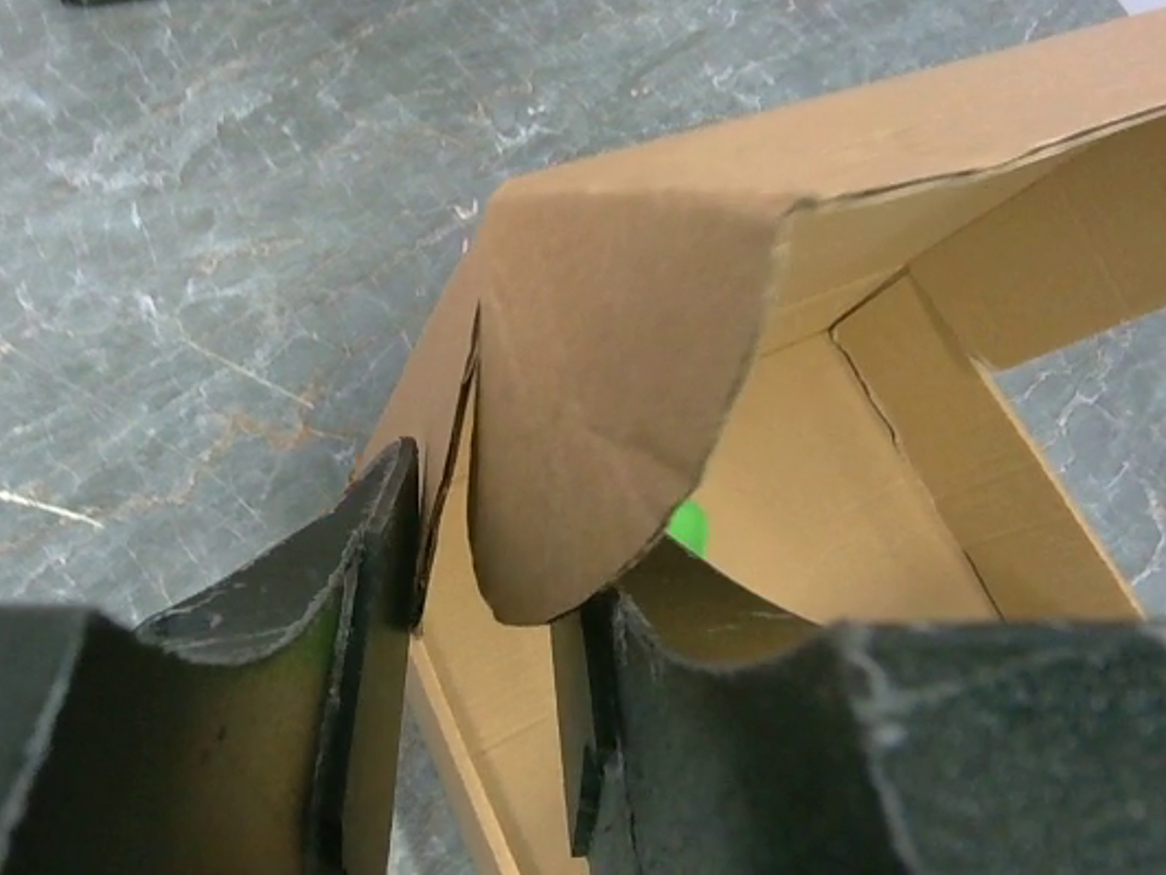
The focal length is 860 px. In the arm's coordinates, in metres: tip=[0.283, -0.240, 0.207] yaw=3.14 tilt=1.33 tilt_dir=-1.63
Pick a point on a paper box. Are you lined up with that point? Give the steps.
Paper box: at (757, 314)
Spot straight below the gripper: (480, 458)
Error right in the image ≈ 0.003 m
Error up in the image ≈ -0.016 m (measured parallel to the ground, though from here the point appears above the landing spot)
Image right, in the arm's axes = (cos(yaw), sin(yaw)) = (cos(3.14), sin(3.14)) = (-1.000, 0.002)
Image up, in the arm's axes = (-sin(yaw), cos(yaw)) = (-0.002, -1.000)
Move = error right × image right + error up × image up = 0.003 × (-1.000, 0.002) + (-0.016) × (-0.002, -1.000) = (-0.003, 0.016) m
Target = tip + move = (0.283, -0.240) + (-0.003, 0.016) = (0.280, -0.224) m
Distance to move = √((-0.003)² + 0.016²) = 0.016 m
Lined up (within 0.02 m)? 0.016 < 0.02, so yes
